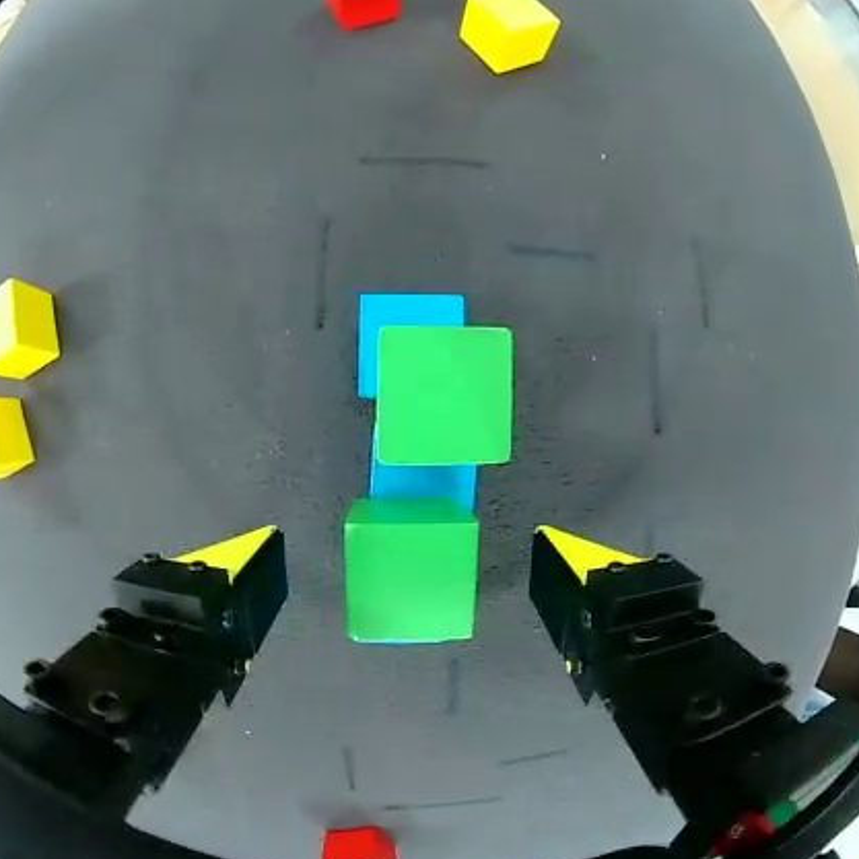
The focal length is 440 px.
- Jaw opening for the green cube seen at [443, 378]? Answer in a sentence.
- The width across the green cube seen at [443, 378] works out to 2.9cm.
- Let me know the depth of the yellow cube seen at [507, 27]. Answer in a sentence.
- The yellow cube seen at [507, 27] is at a depth of 13.5cm.
- depth of the green cube seen at [443, 378]
Answer in a sentence.
- The camera sees the green cube seen at [443, 378] at a depth of 9.4cm.
